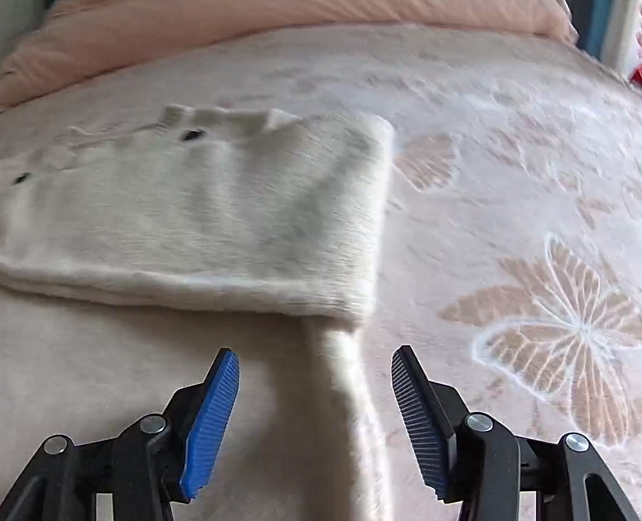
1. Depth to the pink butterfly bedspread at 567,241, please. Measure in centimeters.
20.7
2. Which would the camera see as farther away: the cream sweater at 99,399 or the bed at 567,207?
bed
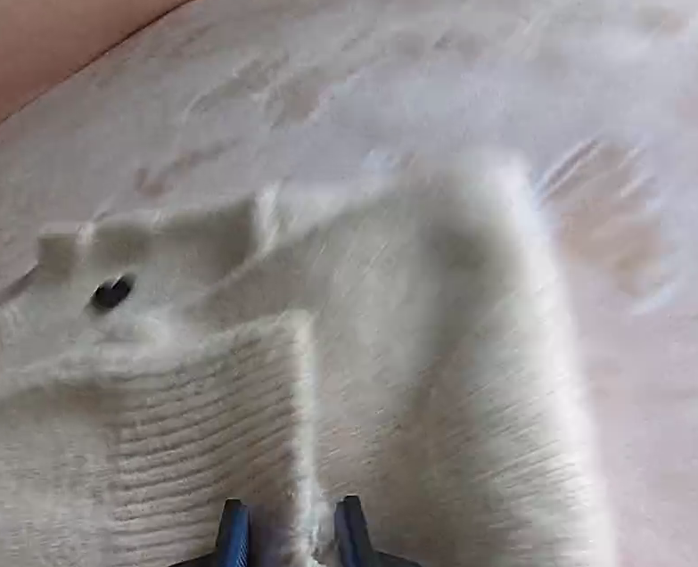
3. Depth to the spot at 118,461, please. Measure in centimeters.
14.4
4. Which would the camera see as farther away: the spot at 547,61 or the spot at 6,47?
spot at 6,47
